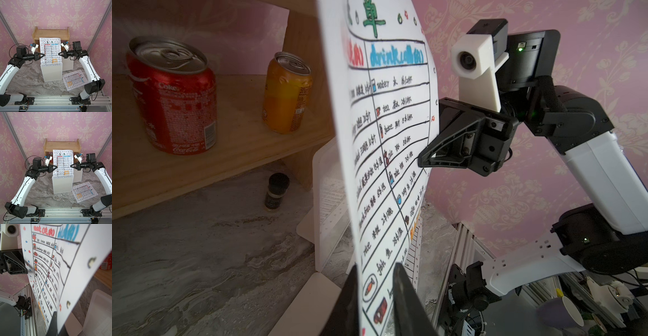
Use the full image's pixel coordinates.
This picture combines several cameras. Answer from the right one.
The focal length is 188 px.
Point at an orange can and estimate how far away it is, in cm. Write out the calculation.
Position in the image: (285, 93)
Edges: (274, 131), (295, 56)
Apparent size = √((295 − 274)² + (131 − 56)²) = 78 px
True size ≈ 12.2 cm
Distance = focal length × true size / apparent size = 188 × 12.2 / 78 = 29.4 cm
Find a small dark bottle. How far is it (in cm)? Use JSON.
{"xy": [275, 192], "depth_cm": 41.3}
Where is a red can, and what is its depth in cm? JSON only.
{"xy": [173, 95], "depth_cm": 18.4}
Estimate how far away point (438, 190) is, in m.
0.843
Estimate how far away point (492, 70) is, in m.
0.190
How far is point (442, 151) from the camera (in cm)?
23.9
